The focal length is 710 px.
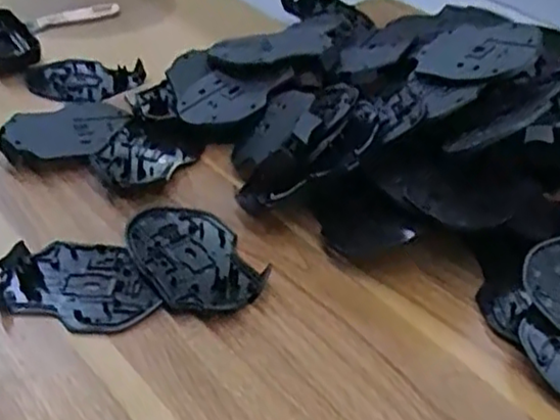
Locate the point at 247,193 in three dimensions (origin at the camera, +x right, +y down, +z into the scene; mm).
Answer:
(-25, -12, 541)

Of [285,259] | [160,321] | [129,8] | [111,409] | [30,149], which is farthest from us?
[129,8]

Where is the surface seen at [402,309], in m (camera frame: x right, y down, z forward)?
(0.081, 0.066, 0.469)

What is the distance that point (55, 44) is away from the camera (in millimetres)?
796

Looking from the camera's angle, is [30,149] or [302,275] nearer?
[302,275]

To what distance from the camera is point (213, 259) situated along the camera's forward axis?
1.628 feet

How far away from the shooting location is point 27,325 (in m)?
0.452

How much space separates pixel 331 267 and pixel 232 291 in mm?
76

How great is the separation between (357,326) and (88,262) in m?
0.189

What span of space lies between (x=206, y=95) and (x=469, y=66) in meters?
0.222

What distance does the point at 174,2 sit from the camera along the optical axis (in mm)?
928

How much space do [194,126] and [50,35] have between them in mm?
306

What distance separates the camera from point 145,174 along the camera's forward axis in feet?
1.842

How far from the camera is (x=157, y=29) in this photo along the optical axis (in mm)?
844

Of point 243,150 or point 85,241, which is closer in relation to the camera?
point 85,241

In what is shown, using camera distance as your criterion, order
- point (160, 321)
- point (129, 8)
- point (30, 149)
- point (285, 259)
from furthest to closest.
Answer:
1. point (129, 8)
2. point (30, 149)
3. point (285, 259)
4. point (160, 321)

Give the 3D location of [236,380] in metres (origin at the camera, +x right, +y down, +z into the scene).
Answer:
(-0.026, 0.102, 0.421)

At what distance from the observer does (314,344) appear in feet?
1.454

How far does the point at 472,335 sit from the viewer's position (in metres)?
0.455

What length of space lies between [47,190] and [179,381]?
0.709 feet

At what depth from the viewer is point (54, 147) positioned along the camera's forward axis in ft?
1.870

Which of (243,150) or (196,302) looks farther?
(243,150)

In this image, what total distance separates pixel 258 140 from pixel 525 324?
24.4cm
